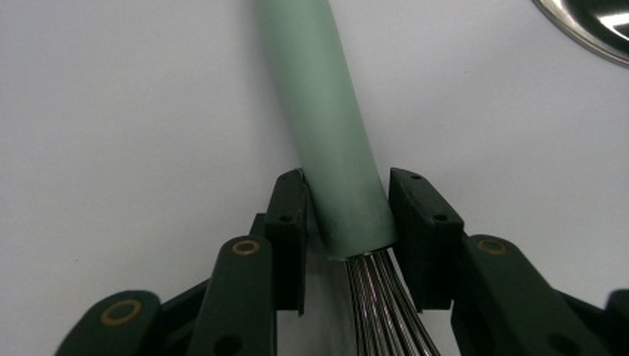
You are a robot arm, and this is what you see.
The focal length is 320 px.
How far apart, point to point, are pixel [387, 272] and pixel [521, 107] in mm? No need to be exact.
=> Best guess: 91 mm.
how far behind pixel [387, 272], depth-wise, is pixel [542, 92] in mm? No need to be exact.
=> Approximately 43 mm.
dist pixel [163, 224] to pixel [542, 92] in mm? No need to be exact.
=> Roughly 150 mm in a straight line.
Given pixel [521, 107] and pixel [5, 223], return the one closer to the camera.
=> Pixel [5, 223], I think.
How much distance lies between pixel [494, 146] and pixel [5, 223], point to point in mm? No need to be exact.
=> About 171 mm apart.
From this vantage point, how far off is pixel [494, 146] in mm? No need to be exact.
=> 121 mm from the camera.
